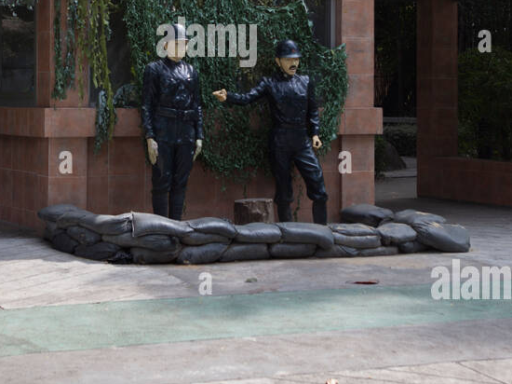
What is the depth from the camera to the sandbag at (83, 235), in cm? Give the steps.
Edge pixels: (65, 229), (99, 242)
Real span across the view ≈ 29.6 cm
Span in pixels = sqrt((99 - 65)^2 + (242 - 229)^2) = 36 px
Focal length ≈ 1120 px
Distance = focal length * real span / span in pixels = 1120 * 29.6 / 36 = 920.9 cm
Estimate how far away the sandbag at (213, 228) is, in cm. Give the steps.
Edge pixels: (185, 222), (235, 234)
Real span across the view ≈ 41.4 cm
Span in pixels = sqrt((235 - 185)^2 + (234 - 222)^2) = 51 px
Distance = focal length * real span / span in pixels = 1120 * 41.4 / 51 = 909.2 cm
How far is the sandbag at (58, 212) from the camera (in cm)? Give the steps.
Edge pixels: (38, 217), (80, 208)
Real span across the view ≈ 36.8 cm
Span in pixels = sqrt((80 - 38)^2 + (217 - 208)^2) = 43 px
Distance = focal length * real span / span in pixels = 1120 * 36.8 / 43 = 958.5 cm
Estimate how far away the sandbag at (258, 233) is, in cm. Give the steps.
Edge pixels: (236, 232), (281, 234)
Real span across the view ≈ 37.0 cm
Span in pixels = sqrt((281 - 236)^2 + (234 - 232)^2) = 45 px
Distance = focal length * real span / span in pixels = 1120 * 37.0 / 45 = 920.9 cm
